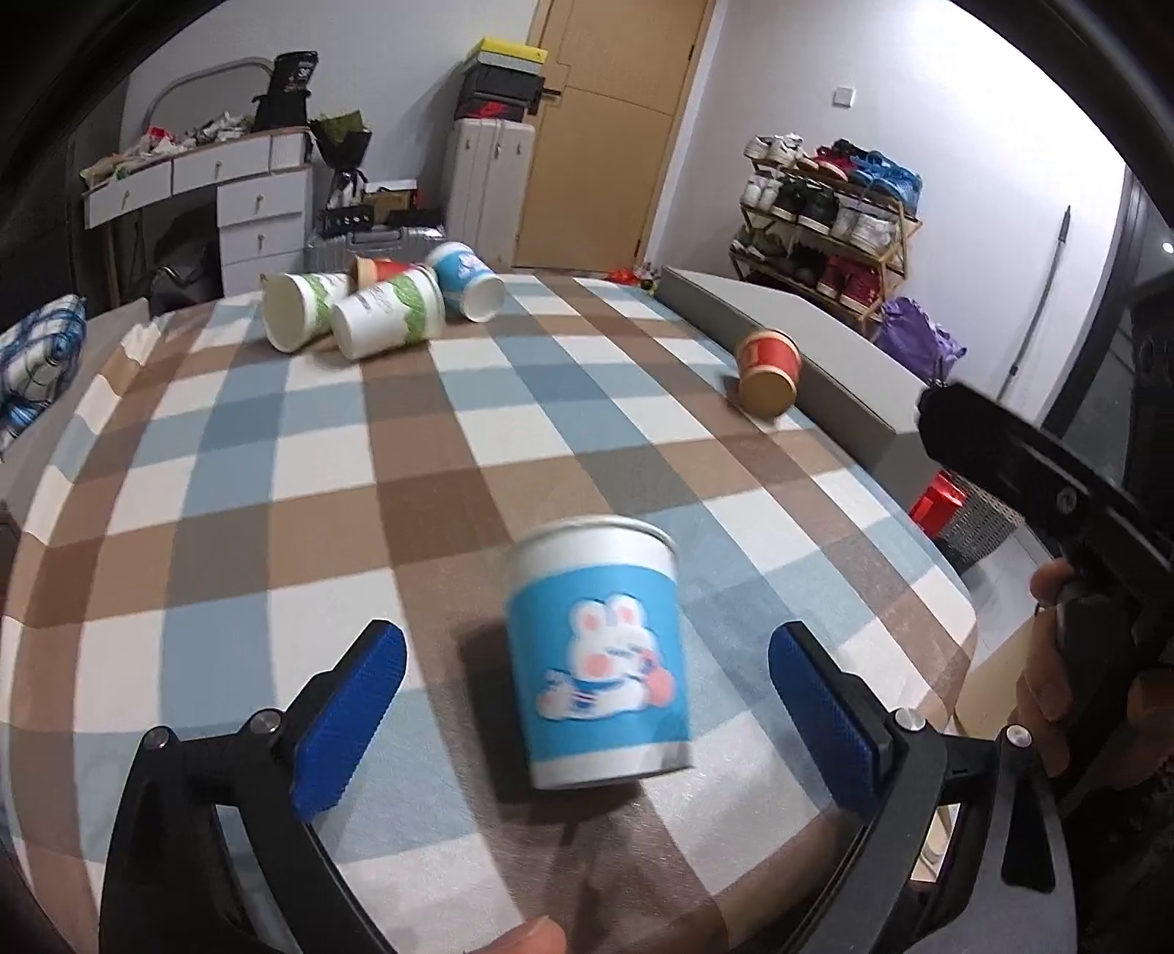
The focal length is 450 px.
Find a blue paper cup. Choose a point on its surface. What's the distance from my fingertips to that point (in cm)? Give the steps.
Where the fingertips would meet: at (586, 620), depth: about 13.1 cm
Blue paper cup: at (593, 610), depth: about 13.3 cm
Ahead = object depth - fingertip depth = 13.3 - 13.1 = 0.2 cm
Right of the fingertips: about 0.2 cm
Down from the fingertips: about -0.2 cm
Straight-line distance = sqrt(ahead^2 + right^2 + down^2) = sqrt(0.2^2 + 0.2^2 + (-0.2)^2) = 0.3 cm
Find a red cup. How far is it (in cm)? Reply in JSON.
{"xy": [768, 356], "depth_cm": 38.5}
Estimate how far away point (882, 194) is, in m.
0.91
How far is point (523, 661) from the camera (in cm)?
13.8
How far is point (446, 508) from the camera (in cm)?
23.6
